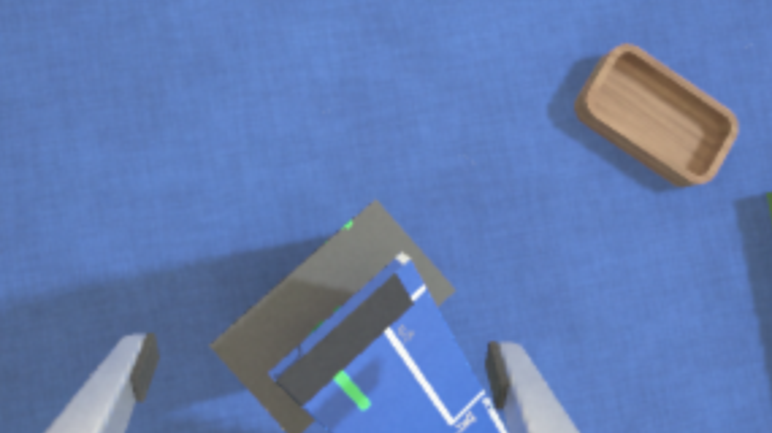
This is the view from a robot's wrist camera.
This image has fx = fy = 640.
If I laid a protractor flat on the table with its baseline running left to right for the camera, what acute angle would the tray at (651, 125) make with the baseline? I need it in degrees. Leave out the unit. 32
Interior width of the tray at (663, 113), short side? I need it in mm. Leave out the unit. 32
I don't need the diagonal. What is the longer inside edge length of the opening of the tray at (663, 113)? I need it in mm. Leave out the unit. 62
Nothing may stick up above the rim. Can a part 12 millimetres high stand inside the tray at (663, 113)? No
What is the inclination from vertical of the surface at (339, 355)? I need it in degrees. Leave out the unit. 45
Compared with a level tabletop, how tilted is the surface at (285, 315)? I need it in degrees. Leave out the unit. 0
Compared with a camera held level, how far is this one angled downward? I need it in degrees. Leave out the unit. 78
